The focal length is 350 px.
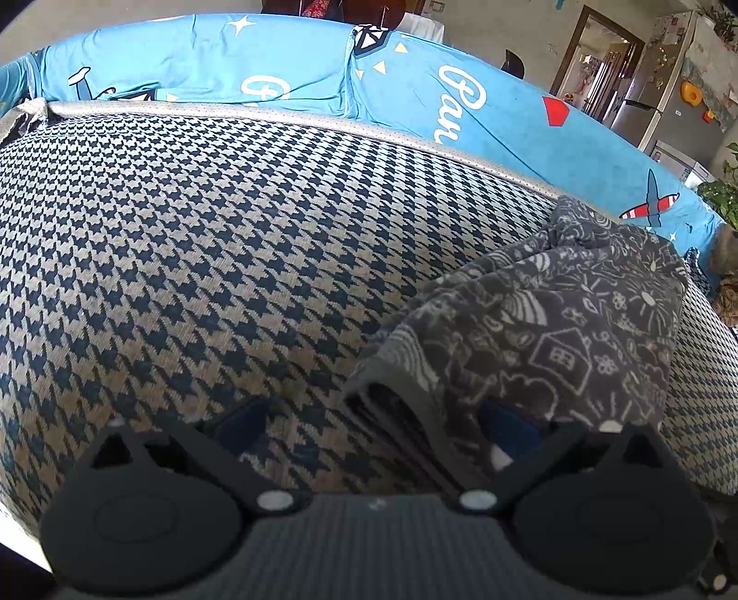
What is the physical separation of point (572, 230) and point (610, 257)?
48 millimetres

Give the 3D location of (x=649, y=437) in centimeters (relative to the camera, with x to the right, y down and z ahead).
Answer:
(7.3, 3.2, 6.6)

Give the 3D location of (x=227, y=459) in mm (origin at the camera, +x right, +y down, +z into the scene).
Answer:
(-35, 33, 71)

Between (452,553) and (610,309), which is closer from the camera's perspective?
(452,553)

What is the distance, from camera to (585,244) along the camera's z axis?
28.9 cm

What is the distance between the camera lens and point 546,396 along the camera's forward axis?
17.1cm

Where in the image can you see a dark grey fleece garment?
(577, 333)

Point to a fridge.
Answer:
(646, 106)

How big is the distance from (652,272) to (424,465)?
0.381 metres

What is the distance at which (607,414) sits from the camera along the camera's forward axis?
0.549ft

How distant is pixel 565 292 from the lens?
0.221 meters

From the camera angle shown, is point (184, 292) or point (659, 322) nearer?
point (184, 292)

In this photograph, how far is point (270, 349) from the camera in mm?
182

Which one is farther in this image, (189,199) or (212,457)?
(189,199)

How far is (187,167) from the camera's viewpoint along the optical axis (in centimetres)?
29.4

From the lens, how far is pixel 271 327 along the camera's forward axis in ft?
0.633

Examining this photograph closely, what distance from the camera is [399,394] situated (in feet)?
0.463

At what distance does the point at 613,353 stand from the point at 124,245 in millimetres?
365

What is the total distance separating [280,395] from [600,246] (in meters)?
0.323

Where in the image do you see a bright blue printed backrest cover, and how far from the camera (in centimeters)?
(277, 69), 39.8 centimeters

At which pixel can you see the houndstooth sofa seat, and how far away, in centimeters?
(208, 240), 23.4 centimeters
